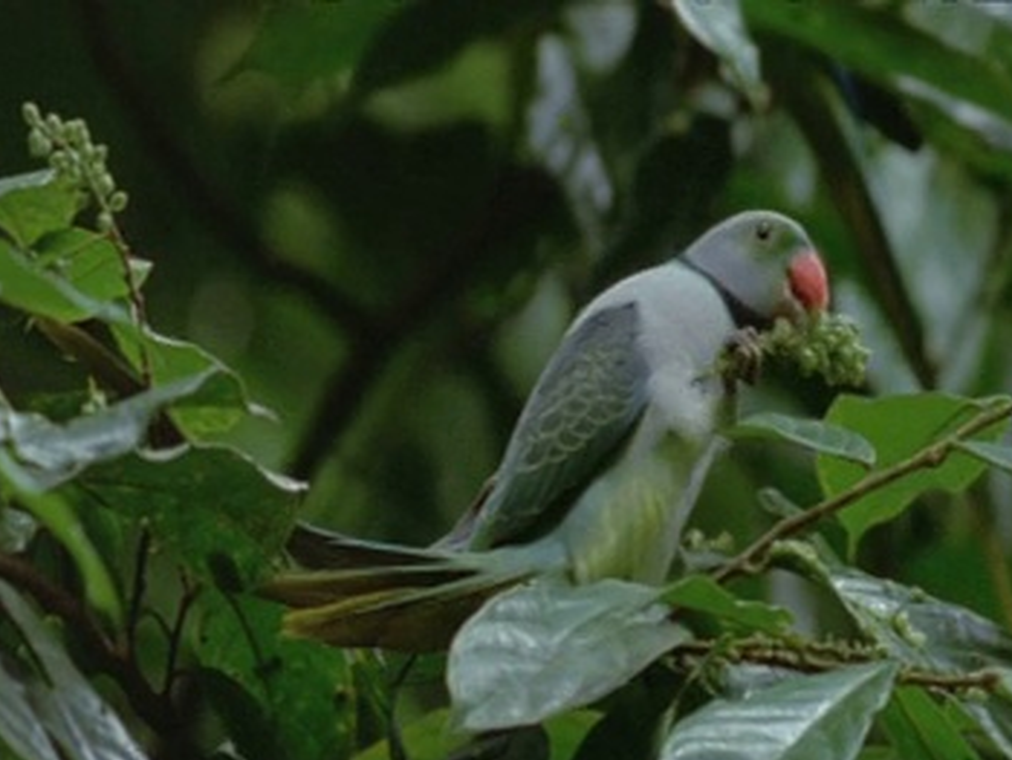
the parrot at pixel (579, 449) width ... 0.08 metres
the parrot at pixel (579, 449) depth (from camera) ... 1.52 metres
